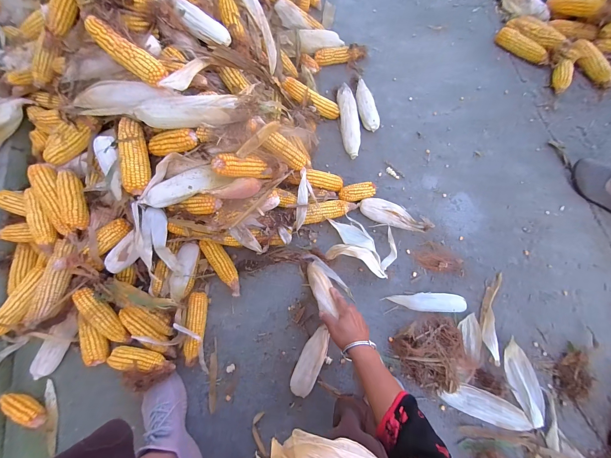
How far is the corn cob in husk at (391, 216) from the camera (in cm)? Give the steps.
Opposite edges: (359, 203), (429, 228)
Real span ≈ 20.9 cm
Span in pixels = √((429 - 359)² + (228 - 203)²) = 74 px
Focal length ≈ 260 px
Depth = focal length · real span / span in pixels = 260 · 20.9 / 74 = 73.4 cm
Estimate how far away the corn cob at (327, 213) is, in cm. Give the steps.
Opposite edges: (306, 215), (357, 206)
Real span ≈ 14.4 cm
Span in pixels = √((357 - 306)² + (215 - 206)²) = 52 px
Depth = focal length · real span / span in pixels = 260 · 14.4 / 52 = 72.0 cm
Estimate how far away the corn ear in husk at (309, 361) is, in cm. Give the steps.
Opposite edges: (325, 326), (295, 395)
Real span ≈ 17.8 cm
Span in pixels = √((325 - 295)² + (395 - 326)²) = 75 px
Depth = focal length · real span / span in pixels = 260 · 17.8 / 75 = 61.7 cm
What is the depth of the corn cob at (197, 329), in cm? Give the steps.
Opposite edges: (199, 291), (190, 365)
Real span ≈ 18.4 cm
Span in pixels = √((199 - 190)² + (365 - 291)²) = 75 px
Depth = focal length · real span / span in pixels = 260 · 18.4 / 75 = 63.8 cm
